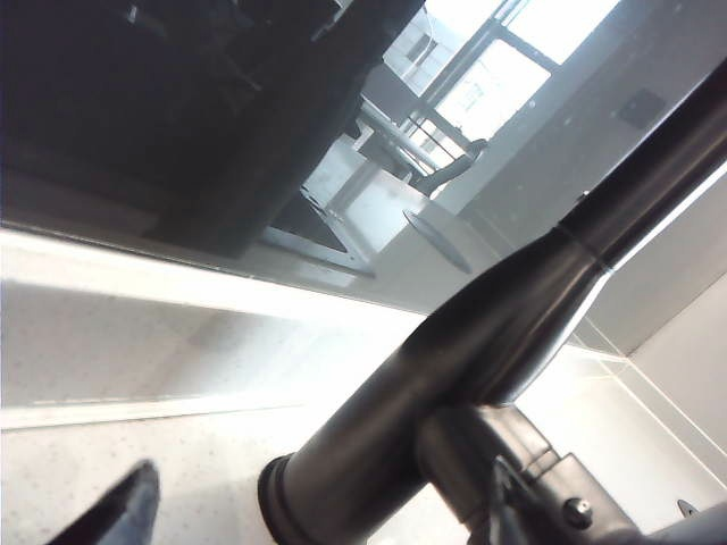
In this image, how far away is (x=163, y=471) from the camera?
6.87 inches

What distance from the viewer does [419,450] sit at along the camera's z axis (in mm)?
170

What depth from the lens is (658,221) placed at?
0.16 metres

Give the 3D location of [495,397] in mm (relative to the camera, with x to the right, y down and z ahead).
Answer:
(40, 40, 168)

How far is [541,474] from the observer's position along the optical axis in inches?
5.98

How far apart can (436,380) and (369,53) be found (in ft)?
0.37

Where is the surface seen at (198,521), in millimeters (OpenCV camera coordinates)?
(-57, 81, 169)

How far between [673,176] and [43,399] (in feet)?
0.65

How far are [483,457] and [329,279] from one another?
12.3 centimetres

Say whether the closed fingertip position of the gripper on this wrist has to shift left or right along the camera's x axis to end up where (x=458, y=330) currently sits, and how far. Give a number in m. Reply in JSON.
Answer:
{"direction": "right", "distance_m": 0.037}

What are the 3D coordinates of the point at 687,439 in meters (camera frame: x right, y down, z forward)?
(0.635, 0.336, 1.045)

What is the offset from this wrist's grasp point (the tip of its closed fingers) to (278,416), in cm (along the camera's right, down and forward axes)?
(-3.4, 2.8, 14.4)

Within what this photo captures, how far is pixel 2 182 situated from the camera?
0.436 ft

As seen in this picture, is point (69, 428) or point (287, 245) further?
point (287, 245)

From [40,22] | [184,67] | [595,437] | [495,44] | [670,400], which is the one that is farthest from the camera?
[670,400]

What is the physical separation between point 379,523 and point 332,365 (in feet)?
0.29

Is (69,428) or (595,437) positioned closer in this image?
(69,428)

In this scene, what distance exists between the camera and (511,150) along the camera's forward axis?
28.2cm

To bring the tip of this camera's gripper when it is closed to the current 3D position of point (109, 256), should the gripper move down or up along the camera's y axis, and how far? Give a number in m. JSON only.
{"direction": "up", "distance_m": 0.043}

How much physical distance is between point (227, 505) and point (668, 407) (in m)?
1.13

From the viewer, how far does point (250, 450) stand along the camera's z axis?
210mm

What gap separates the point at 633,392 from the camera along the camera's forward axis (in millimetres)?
1114

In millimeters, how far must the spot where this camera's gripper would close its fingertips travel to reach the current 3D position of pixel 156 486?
31

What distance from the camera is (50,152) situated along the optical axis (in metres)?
0.14

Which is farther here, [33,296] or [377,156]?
[377,156]

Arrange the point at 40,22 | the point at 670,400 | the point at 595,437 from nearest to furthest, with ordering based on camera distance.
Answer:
the point at 40,22 → the point at 595,437 → the point at 670,400

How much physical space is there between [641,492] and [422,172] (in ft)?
1.80
